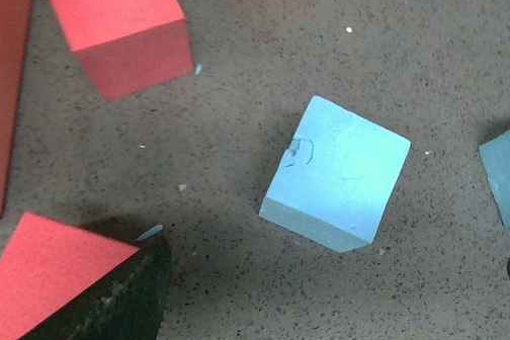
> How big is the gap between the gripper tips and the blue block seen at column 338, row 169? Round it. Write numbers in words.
Four inches.
